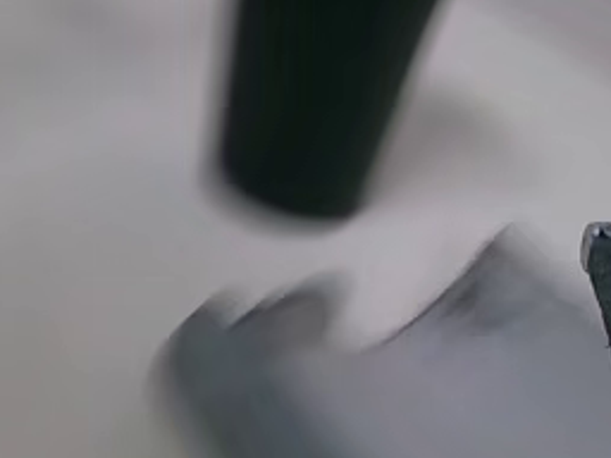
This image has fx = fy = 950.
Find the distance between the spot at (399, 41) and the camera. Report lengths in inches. 12.0 in
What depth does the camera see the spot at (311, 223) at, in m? 0.331 m
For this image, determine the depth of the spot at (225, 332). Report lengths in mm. 222 mm
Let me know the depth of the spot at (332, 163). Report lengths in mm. 322 mm
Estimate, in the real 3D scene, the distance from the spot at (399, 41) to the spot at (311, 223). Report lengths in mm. 69 mm
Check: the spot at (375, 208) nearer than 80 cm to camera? yes
